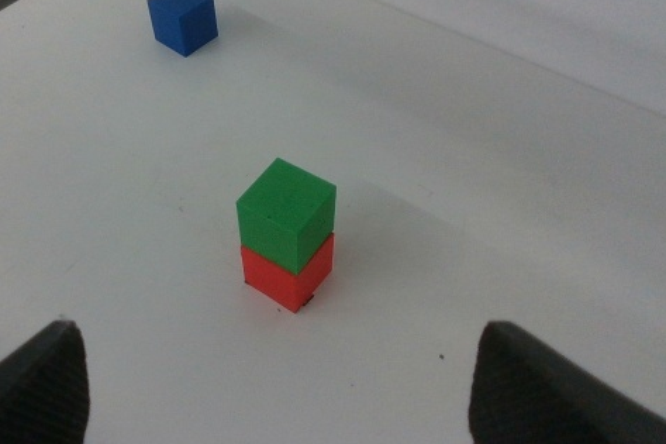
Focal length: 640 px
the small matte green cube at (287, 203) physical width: 6.7cm
